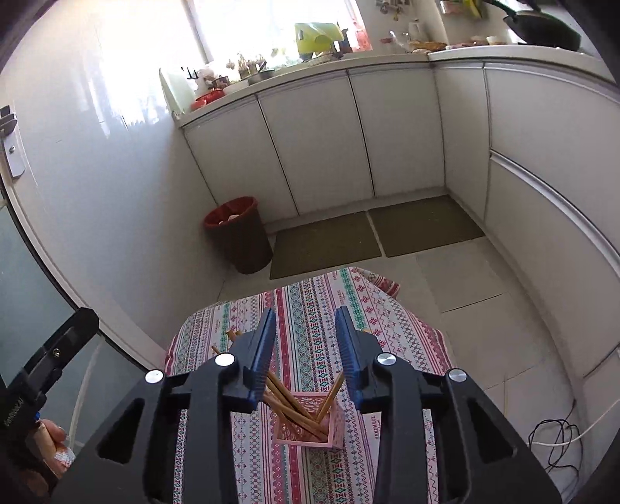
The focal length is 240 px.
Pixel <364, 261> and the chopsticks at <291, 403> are 77.5 cm apart.
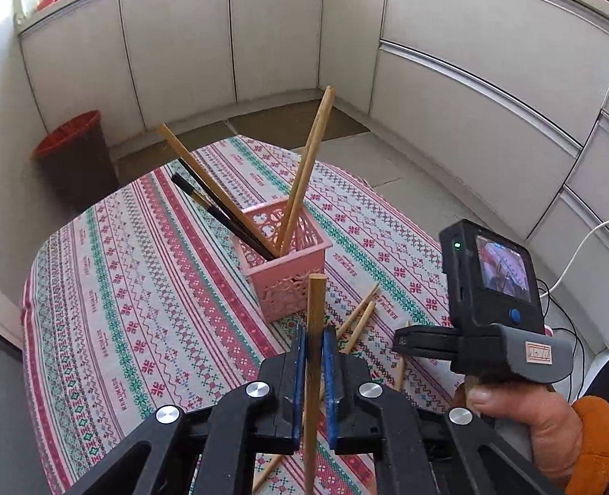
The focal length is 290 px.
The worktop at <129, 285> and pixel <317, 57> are 127.6 cm apart.
